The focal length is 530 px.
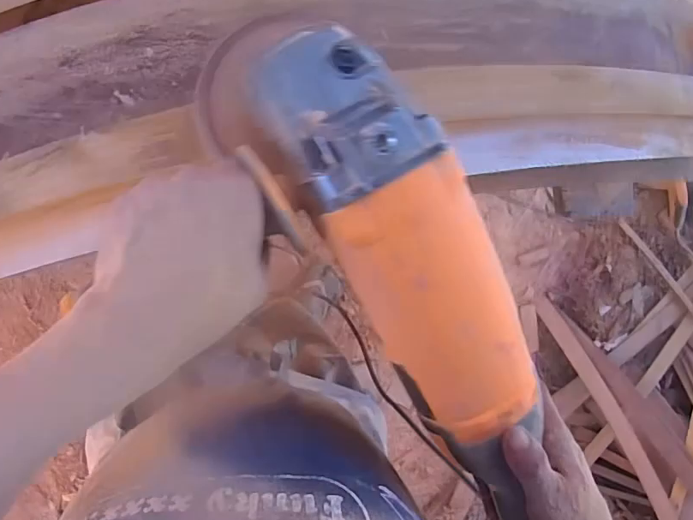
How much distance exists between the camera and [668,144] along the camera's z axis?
491 mm

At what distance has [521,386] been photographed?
0.305 metres

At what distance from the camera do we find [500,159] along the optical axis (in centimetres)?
44.0

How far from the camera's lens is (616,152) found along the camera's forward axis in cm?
47.7

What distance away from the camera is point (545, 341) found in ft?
4.956

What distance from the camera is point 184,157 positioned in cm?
36.6

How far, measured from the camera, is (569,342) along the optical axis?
1480 mm

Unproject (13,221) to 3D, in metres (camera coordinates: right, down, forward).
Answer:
(-0.245, -0.038, 0.338)

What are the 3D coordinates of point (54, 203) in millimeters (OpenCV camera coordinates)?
(-211, -49, 345)

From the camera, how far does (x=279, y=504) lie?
255mm

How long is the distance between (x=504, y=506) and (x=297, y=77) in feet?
0.981

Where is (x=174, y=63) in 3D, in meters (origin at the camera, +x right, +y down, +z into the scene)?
(-0.134, -0.169, 0.404)

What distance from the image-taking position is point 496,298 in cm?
29.4
